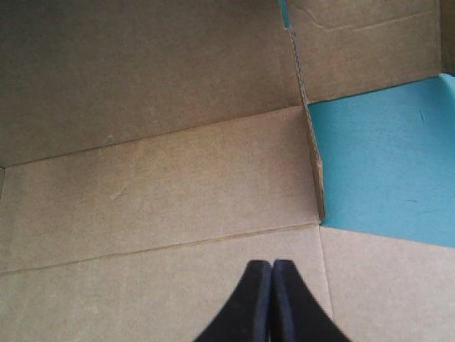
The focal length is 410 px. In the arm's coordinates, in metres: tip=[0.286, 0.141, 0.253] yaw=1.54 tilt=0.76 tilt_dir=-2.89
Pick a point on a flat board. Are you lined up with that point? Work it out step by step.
Flat board: pixel (151, 192)
Spot straight below the gripper: (328, 317)
Error right in the picture ≈ -0.141 m
Error up in the picture ≈ 0.095 m
Picture right, in the arm's axes = (cos(yaw), sin(yaw)) = (cos(1.54), sin(1.54)) = (0.031, 1.000)
Picture up, in the arm's axes = (-sin(yaw), cos(yaw)) = (-1.000, 0.031)
Move = error right · picture right + error up · picture up = -0.141 · (0.031, 1.000) + 0.095 · (-1.000, 0.031) = (-0.099, -0.138) m
New position = tip + move = (0.286, 0.141) + (-0.099, -0.138) = (0.187, 0.003) m
Length of the move = √((-0.099)² + (-0.138)²) = 0.170 m
Lined up (within 0.02 m)? 0.170 ≥ 0.02, so no
